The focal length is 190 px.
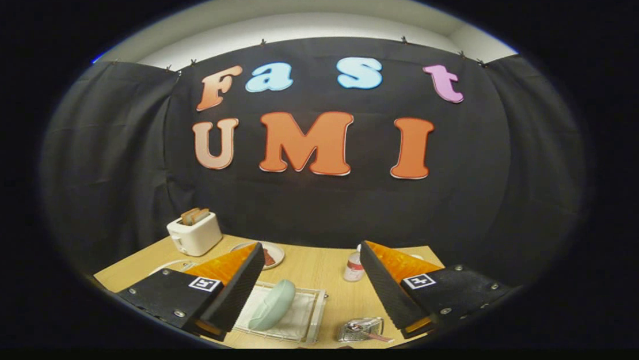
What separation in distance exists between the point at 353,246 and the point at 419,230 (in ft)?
0.918

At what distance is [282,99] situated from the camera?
0.625 metres

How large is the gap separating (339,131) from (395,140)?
0.196 meters

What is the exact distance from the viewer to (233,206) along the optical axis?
0.759 meters

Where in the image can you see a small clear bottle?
(354,266)

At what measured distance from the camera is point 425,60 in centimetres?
50.5

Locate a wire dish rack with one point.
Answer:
[310,319]

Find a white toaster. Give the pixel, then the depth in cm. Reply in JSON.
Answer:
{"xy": [194, 233], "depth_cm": 51.1}

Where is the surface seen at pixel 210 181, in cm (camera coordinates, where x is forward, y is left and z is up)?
(75.7, 49.5, -0.6)

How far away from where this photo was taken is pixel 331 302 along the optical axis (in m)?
0.425

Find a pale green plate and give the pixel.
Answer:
[273, 305]

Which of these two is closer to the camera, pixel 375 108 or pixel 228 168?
pixel 375 108

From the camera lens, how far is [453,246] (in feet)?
2.046

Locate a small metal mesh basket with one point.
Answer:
[360, 329]

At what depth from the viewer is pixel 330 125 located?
62.0cm

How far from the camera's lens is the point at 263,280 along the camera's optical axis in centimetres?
50.5

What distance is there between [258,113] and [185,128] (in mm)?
421

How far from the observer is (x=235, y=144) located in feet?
2.276

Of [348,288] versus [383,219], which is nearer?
[348,288]

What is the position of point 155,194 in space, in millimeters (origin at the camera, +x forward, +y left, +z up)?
(714, 861, -92)

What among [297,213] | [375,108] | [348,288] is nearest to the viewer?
[348,288]

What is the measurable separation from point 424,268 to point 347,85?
663 mm
